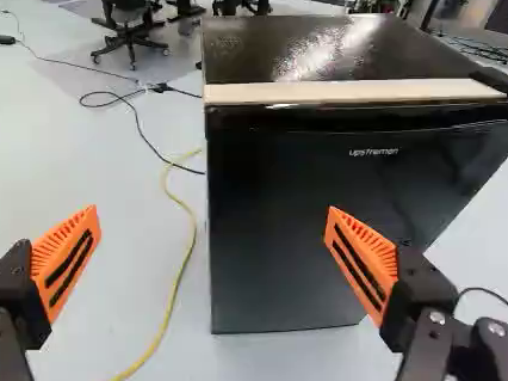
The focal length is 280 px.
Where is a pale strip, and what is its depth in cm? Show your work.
Position in the image: (357, 91)
Edge pixels: (203, 95), (492, 88)
Apparent size = √((492 − 203)² + (95 − 88)²) = 289 px
Actual size ≈ 41.7 cm
Depth = focal length × actual size / apparent size = 280 × 41.7 / 289 = 40.4 cm
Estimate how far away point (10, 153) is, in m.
1.477
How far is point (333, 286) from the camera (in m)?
0.678
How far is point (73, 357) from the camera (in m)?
0.808
